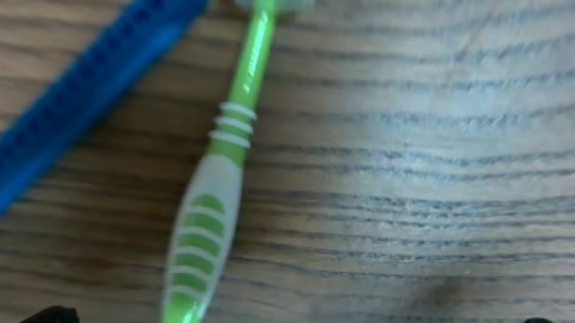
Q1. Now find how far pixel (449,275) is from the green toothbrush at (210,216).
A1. 6.2 centimeters

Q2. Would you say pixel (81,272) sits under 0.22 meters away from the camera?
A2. Yes

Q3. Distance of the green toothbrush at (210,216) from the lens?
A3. 10.9 centimeters

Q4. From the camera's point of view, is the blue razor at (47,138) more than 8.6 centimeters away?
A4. Yes

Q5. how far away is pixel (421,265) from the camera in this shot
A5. 11.9 centimeters

